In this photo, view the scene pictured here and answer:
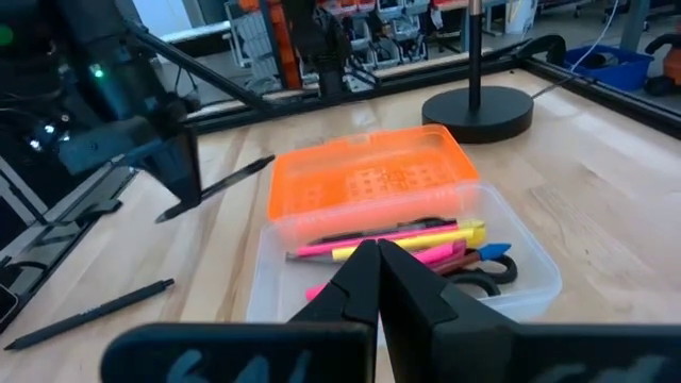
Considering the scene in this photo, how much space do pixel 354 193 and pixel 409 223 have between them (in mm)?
93

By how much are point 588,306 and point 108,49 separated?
393 millimetres

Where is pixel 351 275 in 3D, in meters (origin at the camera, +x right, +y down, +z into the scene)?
(0.002, 0.019, 0.079)

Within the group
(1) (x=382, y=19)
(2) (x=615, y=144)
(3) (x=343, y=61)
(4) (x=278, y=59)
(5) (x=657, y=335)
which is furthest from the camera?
(4) (x=278, y=59)

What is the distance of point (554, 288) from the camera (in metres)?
0.216

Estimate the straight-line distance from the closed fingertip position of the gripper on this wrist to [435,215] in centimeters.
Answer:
23.0

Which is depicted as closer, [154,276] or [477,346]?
[477,346]

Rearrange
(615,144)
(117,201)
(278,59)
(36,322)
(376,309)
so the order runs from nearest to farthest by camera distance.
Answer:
(376,309) < (36,322) < (615,144) < (117,201) < (278,59)

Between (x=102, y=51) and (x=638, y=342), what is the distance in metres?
0.332

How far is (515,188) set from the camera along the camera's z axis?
1.156ft

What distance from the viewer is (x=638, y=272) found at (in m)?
0.247

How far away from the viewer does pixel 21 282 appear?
1.156 ft

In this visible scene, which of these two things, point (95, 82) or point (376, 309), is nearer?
point (376, 309)

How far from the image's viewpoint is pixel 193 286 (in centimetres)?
32.2

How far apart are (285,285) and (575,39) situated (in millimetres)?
3257

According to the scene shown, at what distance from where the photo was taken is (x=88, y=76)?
257 millimetres

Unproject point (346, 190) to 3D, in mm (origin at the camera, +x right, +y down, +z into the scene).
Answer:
(4, -2, 399)

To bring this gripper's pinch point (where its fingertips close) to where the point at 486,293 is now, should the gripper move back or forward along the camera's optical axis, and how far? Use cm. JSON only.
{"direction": "forward", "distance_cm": 13.9}

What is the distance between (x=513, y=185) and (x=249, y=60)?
2413 millimetres

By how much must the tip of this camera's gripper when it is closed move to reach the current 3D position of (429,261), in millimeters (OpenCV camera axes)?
(56, 34, 159)

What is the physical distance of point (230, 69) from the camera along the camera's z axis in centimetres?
309.4

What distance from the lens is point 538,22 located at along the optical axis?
3239 millimetres

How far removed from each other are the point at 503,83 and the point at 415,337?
23.99 inches

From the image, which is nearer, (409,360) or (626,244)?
(409,360)

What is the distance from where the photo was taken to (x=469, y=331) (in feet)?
0.155

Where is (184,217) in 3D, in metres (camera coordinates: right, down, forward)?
(-0.194, 0.030, 0.424)

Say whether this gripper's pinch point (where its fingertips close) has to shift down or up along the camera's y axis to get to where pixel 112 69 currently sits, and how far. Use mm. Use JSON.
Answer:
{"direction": "up", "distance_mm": 112}
